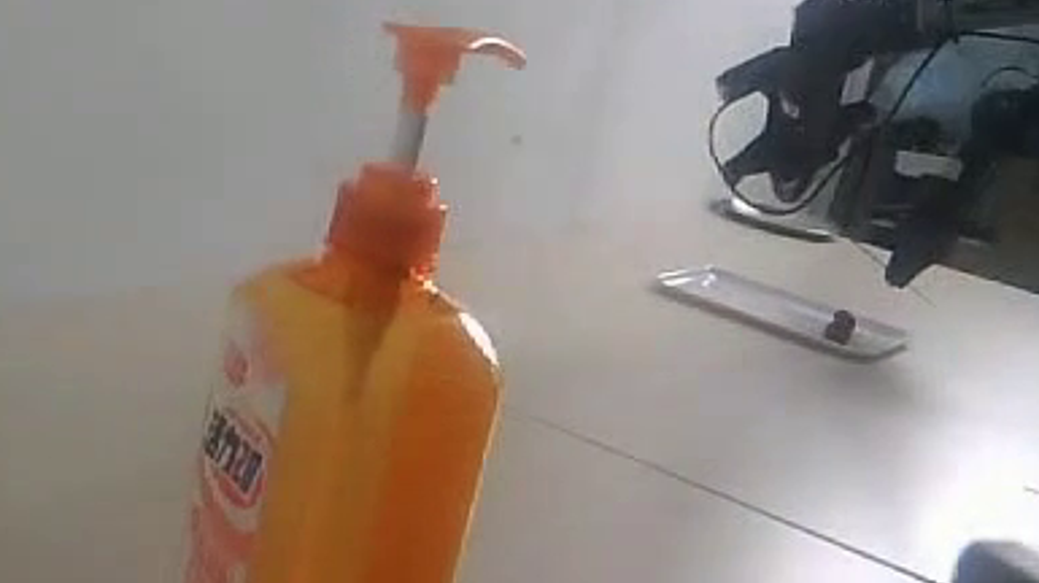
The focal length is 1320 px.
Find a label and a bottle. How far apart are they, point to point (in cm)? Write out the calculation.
Label: pixel (244, 411), depth ≈ 37.0 cm
Bottle: pixel (352, 406), depth ≈ 35.5 cm
Difference in the image plane ≈ 3.1 cm
Depth difference = 37.0 - 35.5 = 1.5 cm
Distance = √(difference in the image plane² + depth difference²) = √(3.1² + 1.5²) = 3.4 cm
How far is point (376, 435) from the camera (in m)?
0.358
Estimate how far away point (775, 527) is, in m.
0.814
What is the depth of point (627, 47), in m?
1.486
